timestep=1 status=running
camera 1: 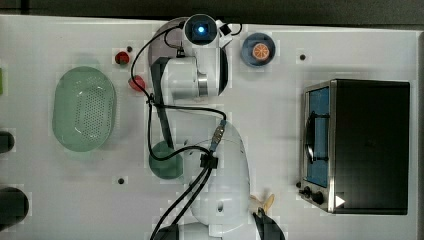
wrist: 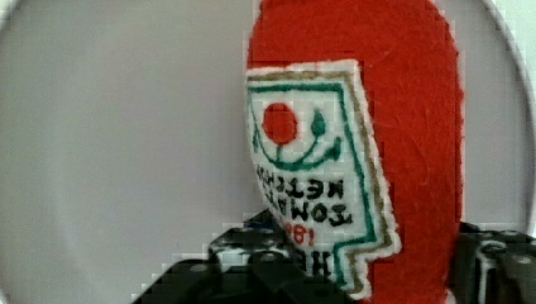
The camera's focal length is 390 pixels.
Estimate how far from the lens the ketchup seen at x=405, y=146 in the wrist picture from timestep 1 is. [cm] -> 11 cm
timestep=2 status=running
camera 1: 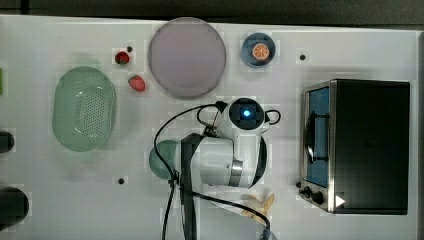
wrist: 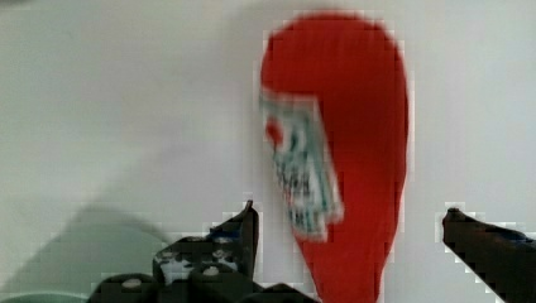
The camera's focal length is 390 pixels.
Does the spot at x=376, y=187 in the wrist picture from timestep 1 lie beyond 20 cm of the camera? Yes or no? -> No
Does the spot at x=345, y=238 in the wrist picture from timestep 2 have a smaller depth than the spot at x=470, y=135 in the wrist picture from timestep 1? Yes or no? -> No
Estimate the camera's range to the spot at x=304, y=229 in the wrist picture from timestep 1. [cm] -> 12 cm
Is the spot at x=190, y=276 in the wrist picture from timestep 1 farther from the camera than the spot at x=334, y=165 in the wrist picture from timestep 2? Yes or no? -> No
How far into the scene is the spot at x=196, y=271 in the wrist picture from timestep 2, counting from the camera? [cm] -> 10 cm
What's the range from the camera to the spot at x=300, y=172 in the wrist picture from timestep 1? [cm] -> 11 cm
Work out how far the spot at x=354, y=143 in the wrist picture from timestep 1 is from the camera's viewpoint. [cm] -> 11 cm
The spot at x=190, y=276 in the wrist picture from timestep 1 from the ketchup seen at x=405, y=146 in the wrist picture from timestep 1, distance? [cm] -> 7 cm
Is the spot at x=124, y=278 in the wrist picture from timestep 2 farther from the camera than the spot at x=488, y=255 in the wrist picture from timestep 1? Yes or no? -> No
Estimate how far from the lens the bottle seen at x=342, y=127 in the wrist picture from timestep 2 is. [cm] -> 20 cm
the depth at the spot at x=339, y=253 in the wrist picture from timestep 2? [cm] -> 21 cm
